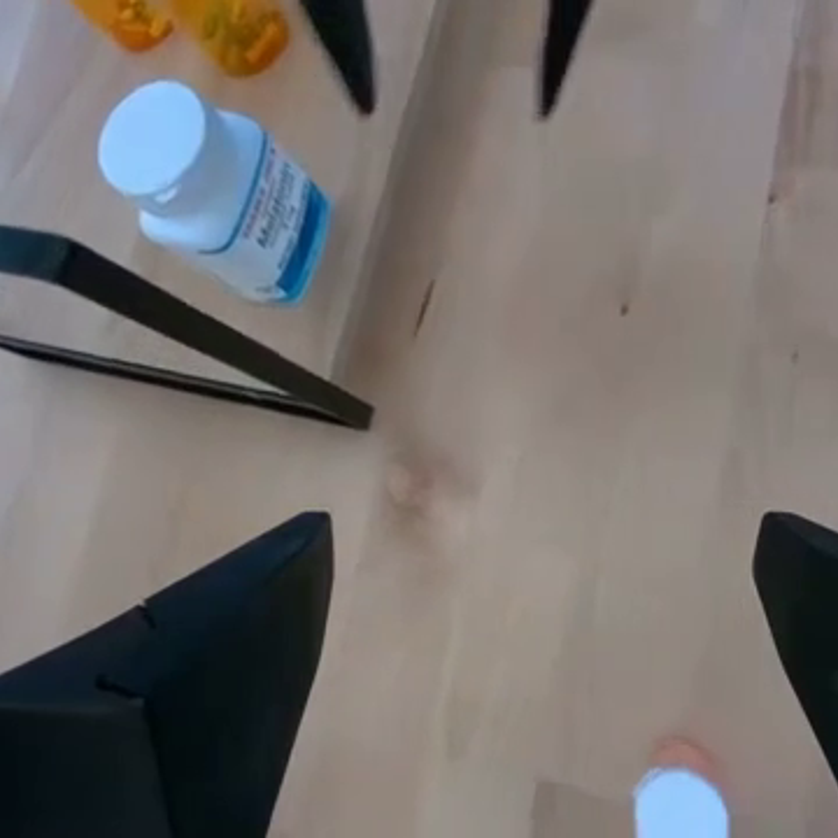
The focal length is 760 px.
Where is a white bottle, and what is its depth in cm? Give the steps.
Pixel: (236, 208)
Opposite edges: (107, 120), (320, 253)
Size in pixels = sqrt((320 - 107)^2 + (253 - 120)^2) = 251 px
Real size: about 8.7 cm
Depth = focal length * real size / size in pixels = 760 * 8.7 / 251 = 26.3 cm
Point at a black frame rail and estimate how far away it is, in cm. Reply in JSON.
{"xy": [29, 254], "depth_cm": 16.8}
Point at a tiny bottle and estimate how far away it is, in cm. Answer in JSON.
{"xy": [240, 43], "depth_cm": 32.3}
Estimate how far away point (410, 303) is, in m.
0.343
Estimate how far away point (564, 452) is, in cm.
31.1
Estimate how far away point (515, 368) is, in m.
0.324
